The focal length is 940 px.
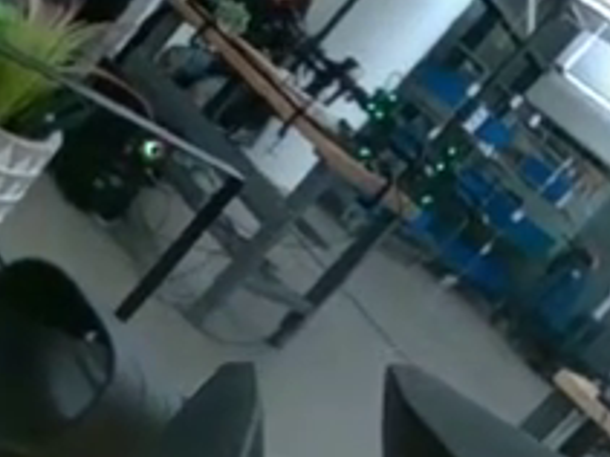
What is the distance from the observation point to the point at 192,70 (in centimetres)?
398.9

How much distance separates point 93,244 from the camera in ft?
10.756

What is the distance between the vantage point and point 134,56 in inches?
152.79

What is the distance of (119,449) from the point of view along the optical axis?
389mm

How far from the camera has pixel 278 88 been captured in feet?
11.724

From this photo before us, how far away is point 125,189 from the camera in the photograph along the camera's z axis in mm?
3554
